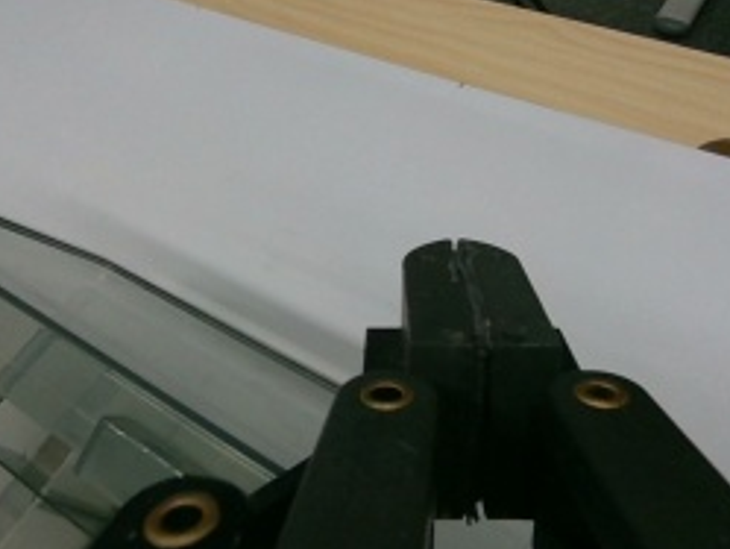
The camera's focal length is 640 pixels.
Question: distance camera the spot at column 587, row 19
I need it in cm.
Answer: ~130 centimetres

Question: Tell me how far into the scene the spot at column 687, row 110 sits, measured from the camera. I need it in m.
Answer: ~0.33 metres

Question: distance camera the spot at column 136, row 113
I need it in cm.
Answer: ~38 centimetres

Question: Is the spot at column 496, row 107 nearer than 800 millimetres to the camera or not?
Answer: Yes

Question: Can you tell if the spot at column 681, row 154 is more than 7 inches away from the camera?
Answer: Yes

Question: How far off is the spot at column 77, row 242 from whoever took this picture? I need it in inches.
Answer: ~13 inches

